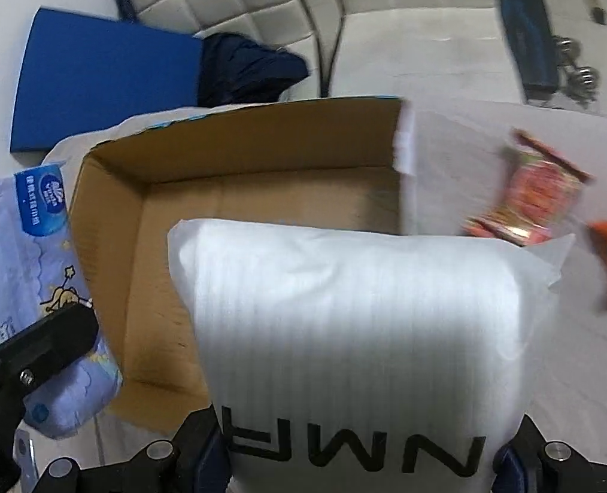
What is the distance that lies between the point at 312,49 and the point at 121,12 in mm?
486

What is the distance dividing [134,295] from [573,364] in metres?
0.461

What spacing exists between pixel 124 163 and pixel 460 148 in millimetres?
352

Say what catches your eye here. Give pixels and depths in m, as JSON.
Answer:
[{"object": "red-orange wrapped snack", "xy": [537, 194], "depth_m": 0.263}, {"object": "plump white bag", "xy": [355, 347], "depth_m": 0.075}]

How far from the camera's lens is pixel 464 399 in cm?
7.0

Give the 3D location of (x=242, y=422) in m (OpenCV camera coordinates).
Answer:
(-0.016, 0.043, 0.083)

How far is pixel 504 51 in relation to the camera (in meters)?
0.656

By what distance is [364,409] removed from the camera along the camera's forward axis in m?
0.075

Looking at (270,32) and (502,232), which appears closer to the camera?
(502,232)

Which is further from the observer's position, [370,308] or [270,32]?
[270,32]

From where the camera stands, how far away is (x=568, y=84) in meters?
0.938

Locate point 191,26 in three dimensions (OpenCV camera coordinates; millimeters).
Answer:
(-297, -553, 782)

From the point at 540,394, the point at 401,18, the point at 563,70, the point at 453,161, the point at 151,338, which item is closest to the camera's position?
the point at 540,394

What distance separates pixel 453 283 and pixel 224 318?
51 millimetres

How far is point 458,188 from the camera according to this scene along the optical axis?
12.28 inches

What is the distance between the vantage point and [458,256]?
7.7cm

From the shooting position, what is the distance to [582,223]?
26.5 cm

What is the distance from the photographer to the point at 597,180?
0.267 meters
